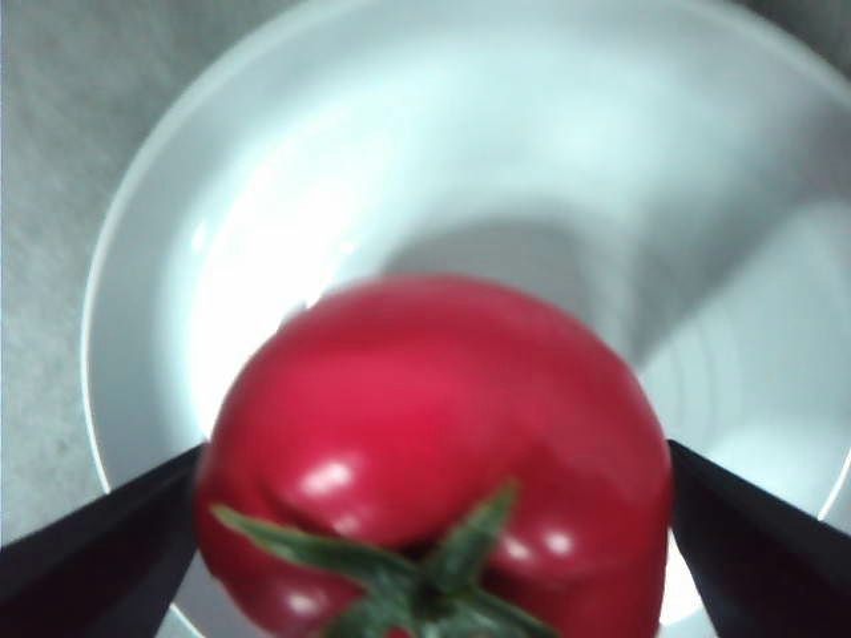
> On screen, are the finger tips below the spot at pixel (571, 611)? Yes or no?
No
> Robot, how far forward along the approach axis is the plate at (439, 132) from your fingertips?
30 mm
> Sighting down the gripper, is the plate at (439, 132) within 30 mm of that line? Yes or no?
No
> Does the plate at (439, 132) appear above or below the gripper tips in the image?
Above
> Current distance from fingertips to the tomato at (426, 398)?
47 mm
